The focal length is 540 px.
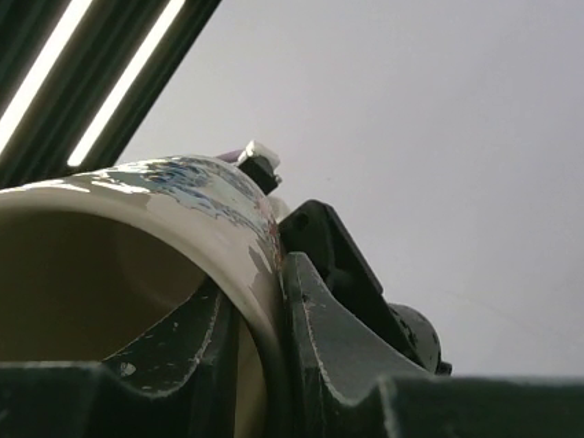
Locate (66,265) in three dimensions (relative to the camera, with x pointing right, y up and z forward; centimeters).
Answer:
(-6.8, -1.4, 16.2)

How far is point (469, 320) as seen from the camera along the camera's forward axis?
768 millimetres

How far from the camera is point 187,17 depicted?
9.775ft

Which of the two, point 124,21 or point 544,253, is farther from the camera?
point 124,21

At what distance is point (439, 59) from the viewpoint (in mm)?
715

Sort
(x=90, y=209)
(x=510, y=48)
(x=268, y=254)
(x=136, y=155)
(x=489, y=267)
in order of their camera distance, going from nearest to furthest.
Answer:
(x=90, y=209), (x=268, y=254), (x=510, y=48), (x=489, y=267), (x=136, y=155)

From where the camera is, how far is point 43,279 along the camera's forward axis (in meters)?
0.154

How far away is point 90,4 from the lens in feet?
7.442

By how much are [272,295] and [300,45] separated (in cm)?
68.0

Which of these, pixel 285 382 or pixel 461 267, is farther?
pixel 461 267

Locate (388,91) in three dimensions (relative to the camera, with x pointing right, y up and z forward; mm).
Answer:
(132, 176, 736)

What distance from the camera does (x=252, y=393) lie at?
12.3 cm

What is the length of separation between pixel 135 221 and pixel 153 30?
2.949 metres

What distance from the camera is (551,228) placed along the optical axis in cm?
72.4

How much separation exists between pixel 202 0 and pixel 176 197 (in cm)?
314.8

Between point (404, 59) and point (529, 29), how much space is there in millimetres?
161

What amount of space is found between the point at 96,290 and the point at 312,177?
24.29 inches

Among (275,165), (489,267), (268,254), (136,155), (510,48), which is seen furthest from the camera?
(136,155)

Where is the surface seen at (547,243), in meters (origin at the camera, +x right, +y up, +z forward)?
(0.342, -0.033, 0.728)

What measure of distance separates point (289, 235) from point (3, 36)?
88.16 inches

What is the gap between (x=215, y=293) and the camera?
4.28 inches

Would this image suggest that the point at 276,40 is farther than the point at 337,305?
Yes

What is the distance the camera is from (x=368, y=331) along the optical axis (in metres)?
0.092
